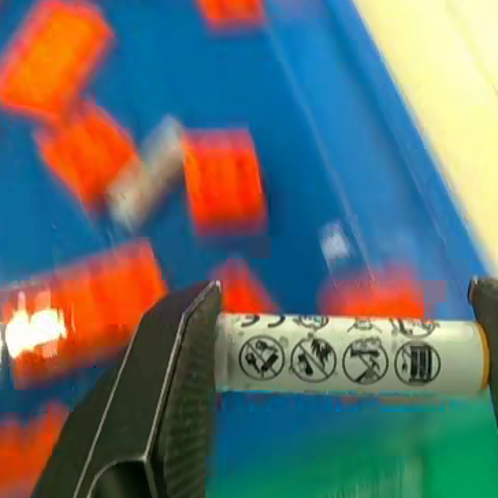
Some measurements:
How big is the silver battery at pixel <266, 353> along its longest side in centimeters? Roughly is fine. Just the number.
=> 5
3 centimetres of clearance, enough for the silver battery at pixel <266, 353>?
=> yes
